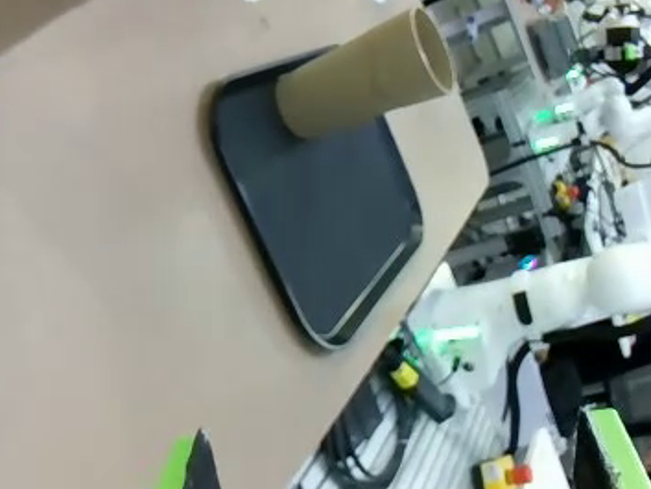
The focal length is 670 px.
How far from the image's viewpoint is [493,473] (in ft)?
3.617

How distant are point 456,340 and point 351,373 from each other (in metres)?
0.450

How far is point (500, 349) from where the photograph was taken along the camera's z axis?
1.062 m

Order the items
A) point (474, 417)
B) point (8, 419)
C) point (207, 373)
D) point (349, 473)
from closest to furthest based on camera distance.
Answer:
point (8, 419)
point (207, 373)
point (349, 473)
point (474, 417)

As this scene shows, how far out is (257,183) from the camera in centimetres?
56.1

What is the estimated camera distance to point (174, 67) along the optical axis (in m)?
0.548

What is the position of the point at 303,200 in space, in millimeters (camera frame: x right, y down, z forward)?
(-20, -40, 612)

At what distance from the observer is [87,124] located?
45.3 centimetres

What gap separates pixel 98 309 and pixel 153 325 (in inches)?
1.89

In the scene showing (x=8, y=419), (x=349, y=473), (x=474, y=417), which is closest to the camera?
(x=8, y=419)

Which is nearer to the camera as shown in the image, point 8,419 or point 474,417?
point 8,419

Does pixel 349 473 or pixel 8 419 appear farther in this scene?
pixel 349 473

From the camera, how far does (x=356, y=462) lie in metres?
0.815

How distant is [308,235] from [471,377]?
585mm

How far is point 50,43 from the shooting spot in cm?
44.0

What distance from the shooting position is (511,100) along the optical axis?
257.6cm

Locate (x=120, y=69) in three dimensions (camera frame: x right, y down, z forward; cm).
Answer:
(-16.1, -13.5, 49.6)

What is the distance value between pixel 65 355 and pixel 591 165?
264.4cm

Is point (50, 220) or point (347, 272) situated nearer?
point (50, 220)

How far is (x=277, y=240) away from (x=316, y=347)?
10.5 cm

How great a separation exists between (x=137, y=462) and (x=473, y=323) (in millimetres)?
740

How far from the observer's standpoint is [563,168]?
263.5 cm

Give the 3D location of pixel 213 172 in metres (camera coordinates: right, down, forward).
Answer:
(-0.095, -0.060, 0.555)
